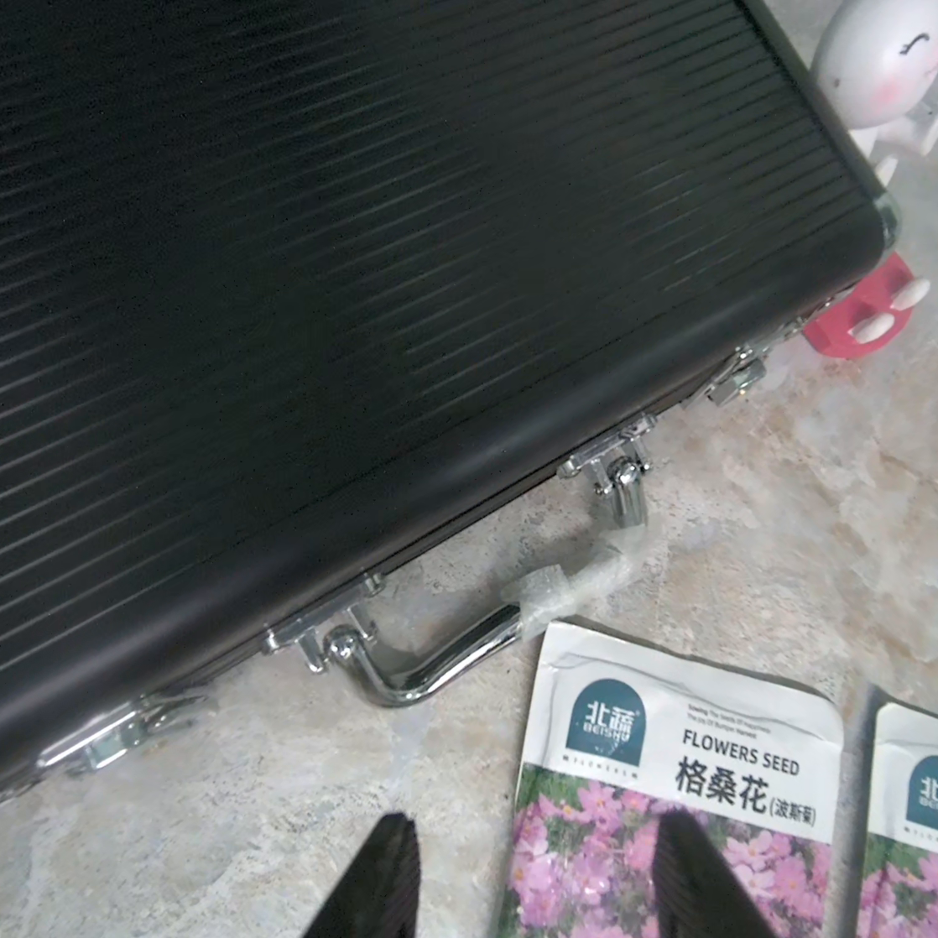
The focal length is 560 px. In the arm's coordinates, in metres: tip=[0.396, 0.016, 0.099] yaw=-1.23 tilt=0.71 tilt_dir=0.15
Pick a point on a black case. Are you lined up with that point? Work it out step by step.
Black case: pixel (176, 305)
Where the gripper would land if lowered straight down: (492, 742)
Offset right in the image ≈ -0.081 m
Offset up in the image ≈ 0.103 m
Image right, in the arm's axes = (cos(yaw), sin(yaw)) = (cos(-1.23), sin(-1.23)) = (0.334, -0.942)
Image up, in the arm's axes = (-sin(yaw), cos(yaw)) = (0.942, 0.334)
Move = offset right · image right + offset up · image up = -0.081 · (0.334, -0.942) + 0.103 · (0.942, 0.334) = (0.070, 0.111) m
Target = tip + move = (0.396, 0.016) + (0.070, 0.111) = (0.466, 0.127) m
Length of the move = √(0.070² + 0.111²) = 0.131 m
Lined up (within 0.02 m)? 0.131 ≥ 0.02, so no
